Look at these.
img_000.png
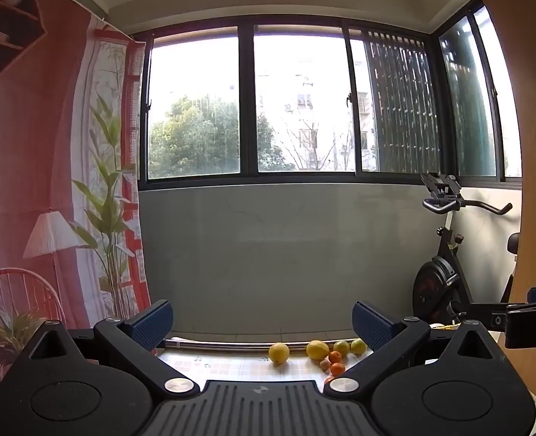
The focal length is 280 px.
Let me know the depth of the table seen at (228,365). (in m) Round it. 0.7 metres
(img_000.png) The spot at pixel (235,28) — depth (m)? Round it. 1.8 metres
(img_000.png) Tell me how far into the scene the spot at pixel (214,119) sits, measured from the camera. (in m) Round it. 1.8 metres
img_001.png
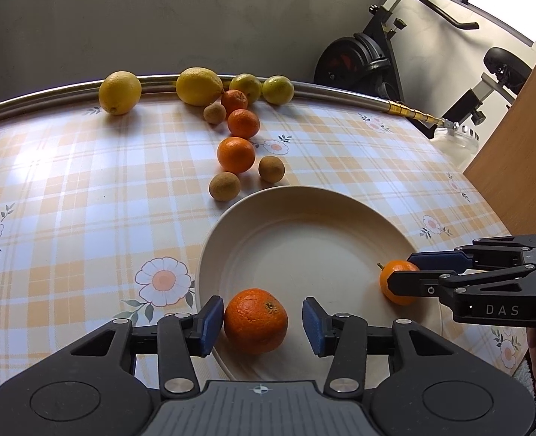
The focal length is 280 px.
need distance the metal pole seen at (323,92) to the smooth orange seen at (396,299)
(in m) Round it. 0.4 metres
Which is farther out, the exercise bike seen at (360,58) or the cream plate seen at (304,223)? the exercise bike
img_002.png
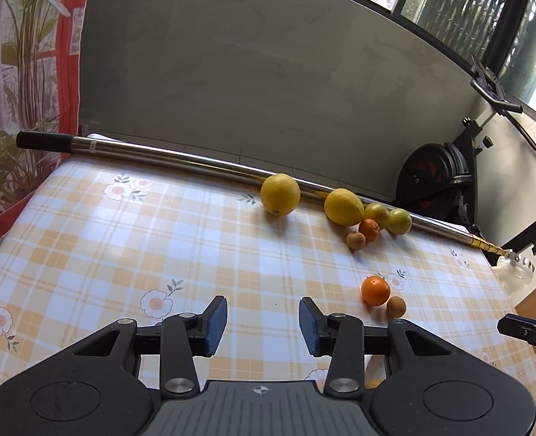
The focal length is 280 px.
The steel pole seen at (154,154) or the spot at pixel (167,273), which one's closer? the spot at pixel (167,273)
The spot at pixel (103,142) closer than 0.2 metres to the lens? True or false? false
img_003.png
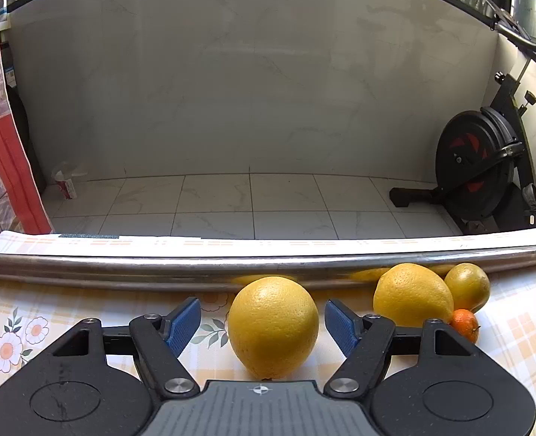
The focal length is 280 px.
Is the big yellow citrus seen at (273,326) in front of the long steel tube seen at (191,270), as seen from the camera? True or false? true
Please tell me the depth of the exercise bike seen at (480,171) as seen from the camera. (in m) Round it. 0.9 metres
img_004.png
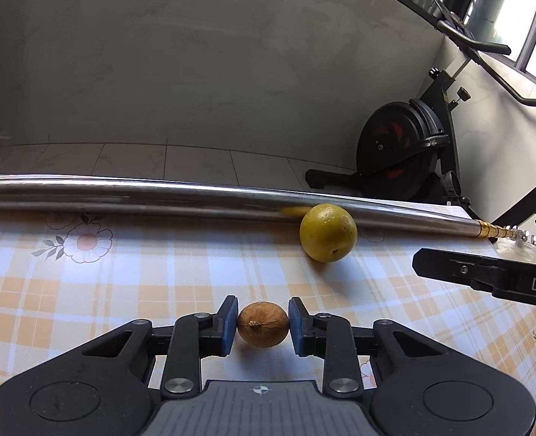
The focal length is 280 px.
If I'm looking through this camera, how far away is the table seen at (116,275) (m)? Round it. 0.2 metres
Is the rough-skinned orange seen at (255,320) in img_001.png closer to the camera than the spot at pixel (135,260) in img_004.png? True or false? true
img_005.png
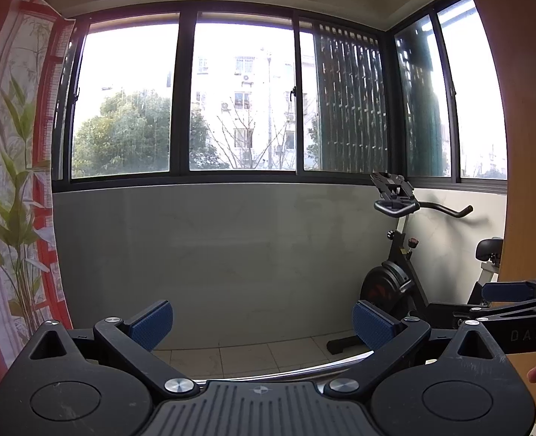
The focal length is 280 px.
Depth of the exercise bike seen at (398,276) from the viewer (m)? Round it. 1.3 metres
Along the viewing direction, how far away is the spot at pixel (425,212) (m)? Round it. 1.5 metres
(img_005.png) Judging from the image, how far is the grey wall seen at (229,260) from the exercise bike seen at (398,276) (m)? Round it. 0.9 metres
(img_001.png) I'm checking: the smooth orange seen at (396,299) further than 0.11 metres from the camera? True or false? true
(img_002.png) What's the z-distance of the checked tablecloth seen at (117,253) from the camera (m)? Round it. 0.3 metres
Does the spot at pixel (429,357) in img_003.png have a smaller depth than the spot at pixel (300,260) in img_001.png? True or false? true
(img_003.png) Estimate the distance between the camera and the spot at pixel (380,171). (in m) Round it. 1.3 metres
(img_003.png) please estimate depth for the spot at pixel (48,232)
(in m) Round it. 0.6 metres
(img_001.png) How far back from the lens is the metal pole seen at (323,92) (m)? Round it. 0.5 metres
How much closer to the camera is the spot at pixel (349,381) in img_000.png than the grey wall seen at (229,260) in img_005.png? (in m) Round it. 1.5 metres
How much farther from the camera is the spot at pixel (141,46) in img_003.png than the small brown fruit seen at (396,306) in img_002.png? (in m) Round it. 0.5 metres
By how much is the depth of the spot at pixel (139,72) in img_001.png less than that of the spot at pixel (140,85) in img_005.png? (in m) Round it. 0.4 metres
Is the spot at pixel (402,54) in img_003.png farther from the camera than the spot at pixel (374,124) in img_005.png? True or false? false
